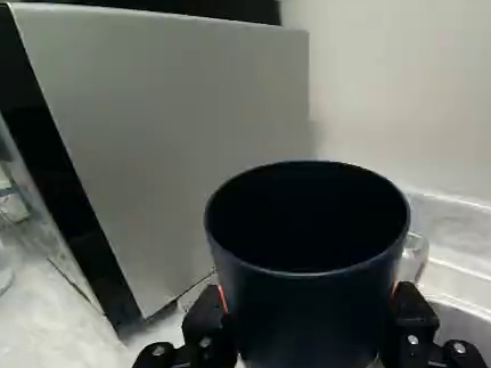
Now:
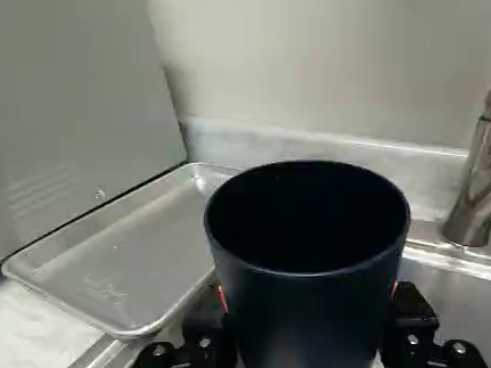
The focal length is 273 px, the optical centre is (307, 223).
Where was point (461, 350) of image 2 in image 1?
on the gripper
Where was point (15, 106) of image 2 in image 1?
[212, 165]
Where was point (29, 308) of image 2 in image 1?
hidden
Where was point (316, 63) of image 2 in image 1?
[467, 129]
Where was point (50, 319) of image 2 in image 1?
hidden
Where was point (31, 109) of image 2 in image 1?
[221, 167]
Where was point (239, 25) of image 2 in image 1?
[389, 89]
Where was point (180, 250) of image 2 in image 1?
hidden
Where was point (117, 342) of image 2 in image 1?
out of view
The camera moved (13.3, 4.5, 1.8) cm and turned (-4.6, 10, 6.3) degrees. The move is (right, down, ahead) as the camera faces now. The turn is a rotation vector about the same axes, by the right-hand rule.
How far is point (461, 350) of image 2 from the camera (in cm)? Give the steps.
In image 1: it moves with the camera, so can't triangulate
Estimated depth ≈ 11.7 cm
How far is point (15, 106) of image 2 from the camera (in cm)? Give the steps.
In image 1: (212, 165)
Lens distortion: too large to triangulate
Estimated depth ≈ 27.9 cm
